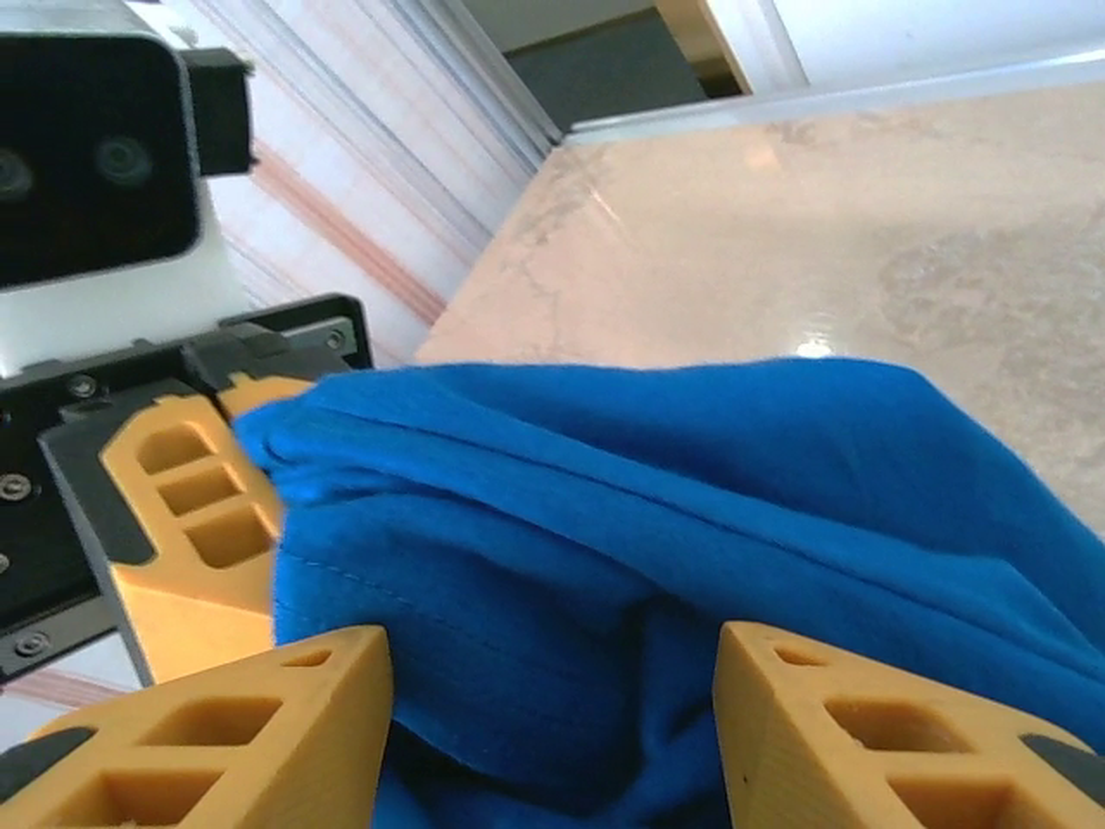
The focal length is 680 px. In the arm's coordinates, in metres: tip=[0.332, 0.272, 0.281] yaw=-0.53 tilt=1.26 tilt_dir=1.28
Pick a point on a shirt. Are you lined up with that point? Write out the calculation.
Shirt: at (691, 520)
Spot straight below the gripper: (553, 655)
Offset right in the image ≈ 0.022 m
Offset up in the image ≈ 0.013 m
Image right, in the arm's axes = (cos(yaw), sin(yaw)) = (cos(-0.53), sin(-0.53)) = (0.863, -0.506)
Image up, in the arm's axes = (-sin(yaw), cos(yaw)) = (0.506, 0.863)
Move = offset right × image right + offset up × image up = 0.022 × (0.863, -0.506) + 0.013 × (0.506, 0.863) = (0.026, 0.000) m
New position = tip + move = (0.332, 0.272) + (0.026, 0.000) = (0.358, 0.272) m
Length of the move = √(0.026² + 0.000²) = 0.026 m
Lined up (within 0.02 m)? 0.026 ≥ 0.02, so no
